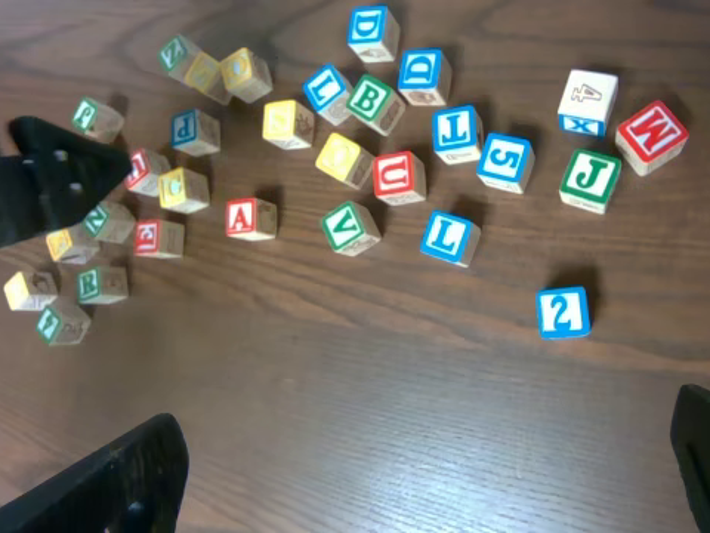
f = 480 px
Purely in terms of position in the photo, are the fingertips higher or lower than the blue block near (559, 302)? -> The fingertips are lower in the photo.
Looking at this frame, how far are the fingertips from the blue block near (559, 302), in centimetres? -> My estimate: 22 cm.
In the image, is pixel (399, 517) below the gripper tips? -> Yes.
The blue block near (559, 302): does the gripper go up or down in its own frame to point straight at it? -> It's down in the gripper's frame.
